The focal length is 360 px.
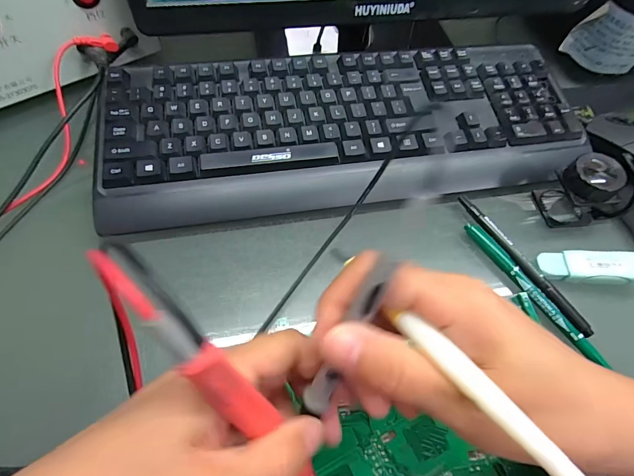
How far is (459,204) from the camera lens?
0.32 m

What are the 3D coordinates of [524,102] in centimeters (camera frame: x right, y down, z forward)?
(19.9, -13.0, 34.5)

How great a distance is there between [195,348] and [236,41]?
39.0 centimetres

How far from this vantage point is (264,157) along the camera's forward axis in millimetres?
292

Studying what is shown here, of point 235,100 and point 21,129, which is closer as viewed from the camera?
point 235,100

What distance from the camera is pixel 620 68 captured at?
40.6cm

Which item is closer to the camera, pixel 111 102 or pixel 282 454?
pixel 282 454

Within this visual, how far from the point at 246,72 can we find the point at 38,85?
0.638 feet

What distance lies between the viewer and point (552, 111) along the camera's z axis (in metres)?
0.34

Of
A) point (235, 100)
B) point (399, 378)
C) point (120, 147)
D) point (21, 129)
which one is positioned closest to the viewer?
point (399, 378)

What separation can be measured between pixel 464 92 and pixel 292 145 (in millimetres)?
180

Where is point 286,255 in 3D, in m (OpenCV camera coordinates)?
(-0.024, 0.014, 0.286)

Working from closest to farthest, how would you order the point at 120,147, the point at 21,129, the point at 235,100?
1. the point at 120,147
2. the point at 235,100
3. the point at 21,129

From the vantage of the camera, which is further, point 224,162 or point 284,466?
point 224,162

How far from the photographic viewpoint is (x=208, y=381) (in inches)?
4.70

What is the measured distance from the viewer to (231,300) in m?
0.26

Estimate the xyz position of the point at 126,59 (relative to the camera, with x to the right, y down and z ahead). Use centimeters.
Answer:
(-19.2, -18.0, 35.9)

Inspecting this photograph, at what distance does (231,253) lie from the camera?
283 millimetres

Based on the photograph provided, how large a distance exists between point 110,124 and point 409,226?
26.2cm

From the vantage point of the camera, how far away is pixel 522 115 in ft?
1.11

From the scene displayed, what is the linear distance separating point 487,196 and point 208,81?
27.1cm

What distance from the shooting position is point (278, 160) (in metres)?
0.29

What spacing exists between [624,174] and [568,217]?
0.06 metres
